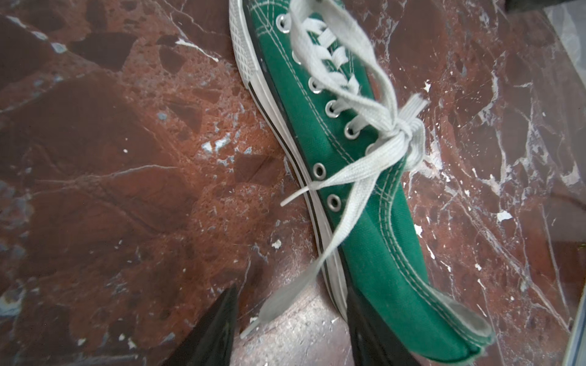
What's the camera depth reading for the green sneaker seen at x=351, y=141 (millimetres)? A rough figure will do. about 112 mm
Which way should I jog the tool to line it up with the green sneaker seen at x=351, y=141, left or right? right
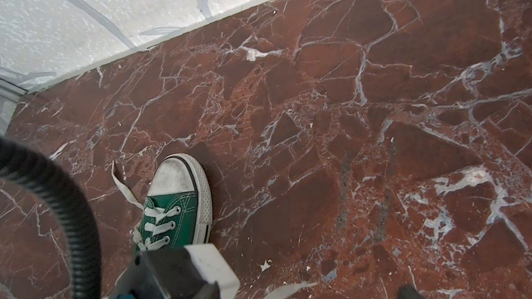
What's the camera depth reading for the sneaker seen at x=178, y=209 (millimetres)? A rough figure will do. about 352 mm
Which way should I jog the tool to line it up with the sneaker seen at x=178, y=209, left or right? left
